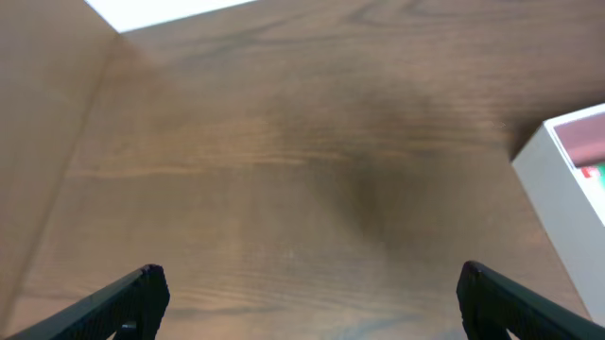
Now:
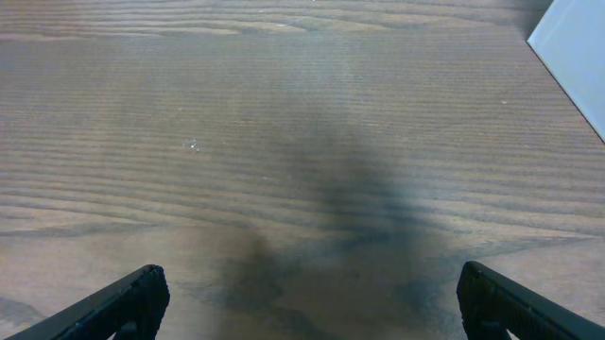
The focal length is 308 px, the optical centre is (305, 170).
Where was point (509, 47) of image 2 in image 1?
[498, 169]
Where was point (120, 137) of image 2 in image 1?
[247, 248]
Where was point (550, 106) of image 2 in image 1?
[523, 221]
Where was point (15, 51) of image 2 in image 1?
[169, 182]
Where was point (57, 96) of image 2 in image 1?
[202, 217]
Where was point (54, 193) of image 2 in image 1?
[218, 286]
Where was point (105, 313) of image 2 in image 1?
on the gripper
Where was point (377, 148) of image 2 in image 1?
[404, 256]
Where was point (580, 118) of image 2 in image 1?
[543, 231]
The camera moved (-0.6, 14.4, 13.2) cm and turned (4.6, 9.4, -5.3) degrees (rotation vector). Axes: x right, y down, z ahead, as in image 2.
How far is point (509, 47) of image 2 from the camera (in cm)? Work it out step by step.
In image 1: (498, 169)
Lens distortion: small
Corrected for the turn = (498, 169) rotated by (-4.6, -9.4, 5.3) degrees = (433, 207)
Parallax in y = 207 − 47 = 160 px
Pixels from centre = 207 − 170 = 37 px
Depth = (focal length × move down − pixels from centre × move ahead) / parallax = (308 × 14.4 − 37 × 13.2) / 160 = (4435.2 − 488.4) / 160 = 3946.8 / 160 = 24.7 cm
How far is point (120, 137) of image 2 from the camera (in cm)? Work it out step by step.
In image 1: (247, 248)
Lens distortion: small
Corrected for the turn = (247, 248) rotated by (-4.6, -9.4, 5.3) degrees = (182, 271)
Parallax in y = 271 − 137 = 134 px
Pixels from centre = 271 − 170 = 101 px
Depth = (focal length × move down − pixels from centre × move ahead) / parallax = (308 × 14.4 − 101 × 13.2) / 134 = (4435.2 − 1333.2) / 134 = 3102 / 134 = 23.1 cm
